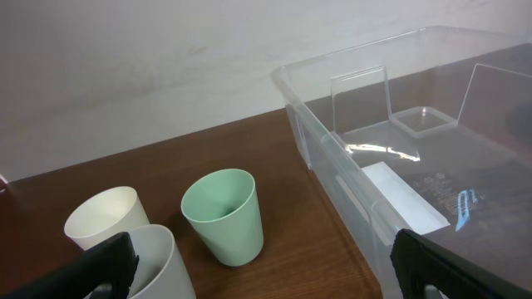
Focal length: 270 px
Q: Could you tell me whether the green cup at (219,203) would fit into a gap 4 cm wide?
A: no
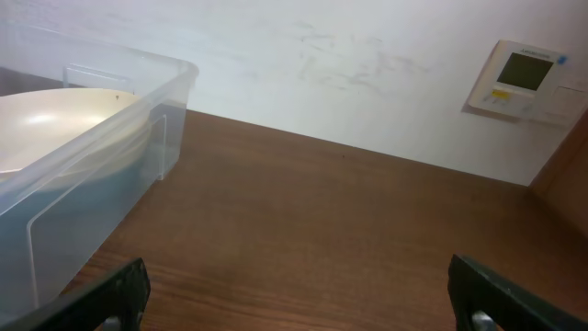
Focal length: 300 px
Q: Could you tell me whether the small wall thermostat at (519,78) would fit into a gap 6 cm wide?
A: no
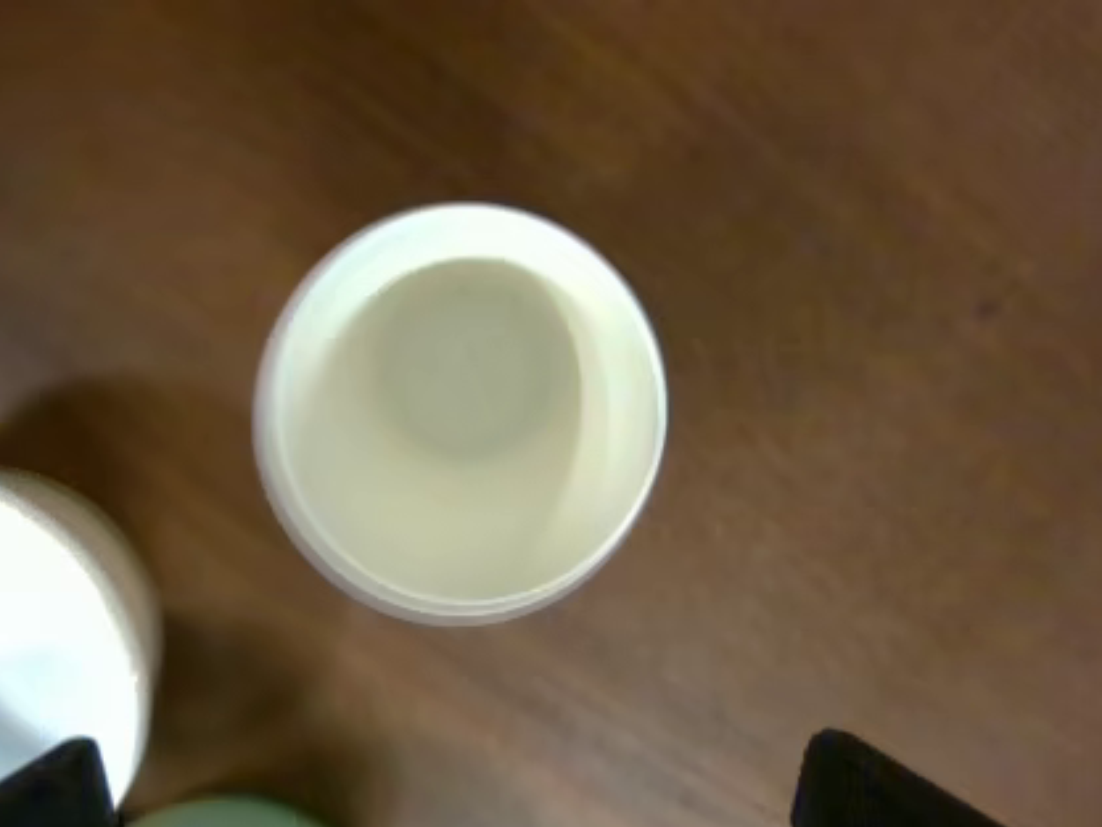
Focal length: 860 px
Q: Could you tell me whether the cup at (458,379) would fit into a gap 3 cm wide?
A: no
